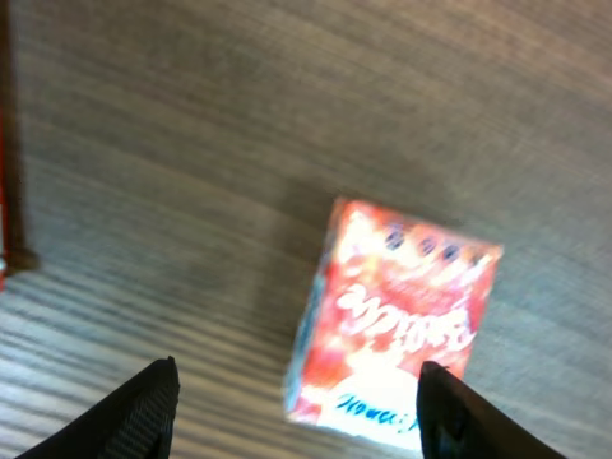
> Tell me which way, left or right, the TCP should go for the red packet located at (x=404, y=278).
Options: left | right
right
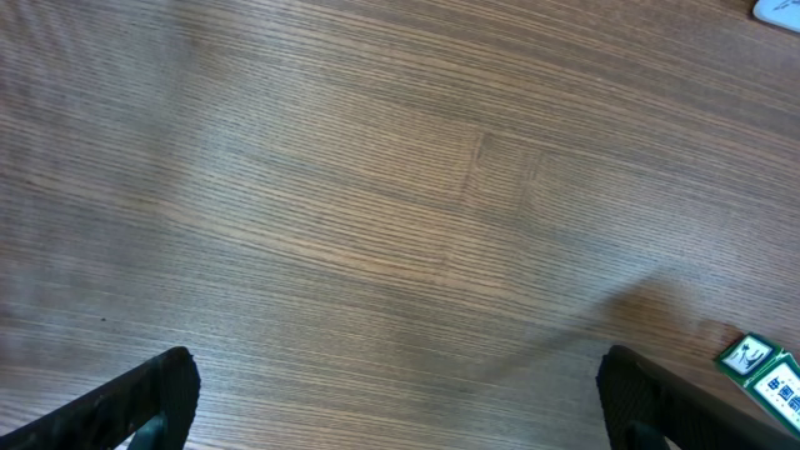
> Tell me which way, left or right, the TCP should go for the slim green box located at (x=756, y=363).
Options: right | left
right
